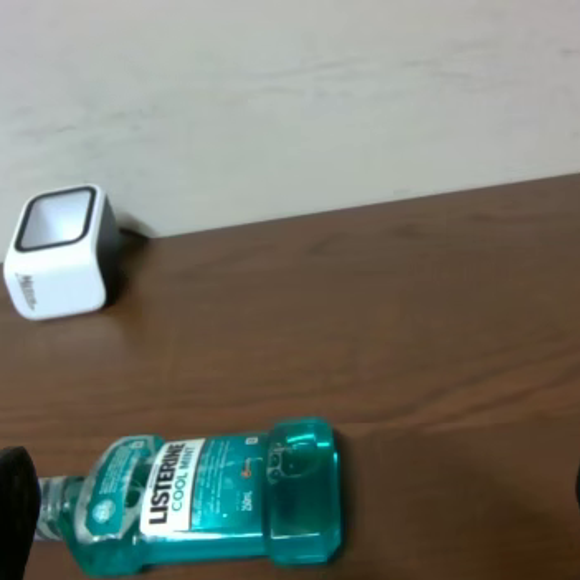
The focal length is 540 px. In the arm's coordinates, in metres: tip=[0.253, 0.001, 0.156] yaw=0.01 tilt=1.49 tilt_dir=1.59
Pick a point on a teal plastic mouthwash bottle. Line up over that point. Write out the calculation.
Teal plastic mouthwash bottle: at (225, 496)
Spot straight below the gripper: below the image
Gap right in the image ≈ -0.055 m
Gap up in the image ≈ 0.107 m
Image right, in the arm's axes = (cos(yaw), sin(yaw)) = (cos(0.01), sin(0.01)) = (1.000, 0.010)
Image up, in the arm's axes = (-sin(yaw), cos(yaw)) = (-0.010, 1.000)
Move = gap right × image right + gap up × image up = -0.055 × (1.000, 0.010) + 0.107 × (-0.010, 1.000) = (-0.056, 0.106) m
Goal = tip + move = (0.253, 0.001) + (-0.056, 0.106) = (0.197, 0.107) m
Distance to move = √((-0.056)² + 0.106²) = 0.120 m
Lined up before moving (within 0.02 m)? 0.120 ≥ 0.02, so no
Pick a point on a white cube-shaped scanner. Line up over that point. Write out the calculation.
White cube-shaped scanner: at (60, 263)
Spot straight below the gripper: below the image
Gap right in the image ≈ -0.227 m
Gap up in the image ≈ 0.353 m
Image right, in the arm's axes = (cos(yaw), sin(yaw)) = (cos(0.01), sin(0.01)) = (1.000, 0.010)
Image up, in the arm's axes = (-sin(yaw), cos(yaw)) = (-0.010, 1.000)
Move = gap right × image right + gap up × image up = -0.227 × (1.000, 0.010) + 0.353 × (-0.010, 1.000) = (-0.231, 0.351) m
Goal = tip + move = (0.253, 0.001) + (-0.231, 0.351) = (0.022, 0.352) m
Distance to move = √((-0.231)² + 0.351²) = 0.420 m
Lined up before moving (within 0.02 m)? 0.420 ≥ 0.02, so no
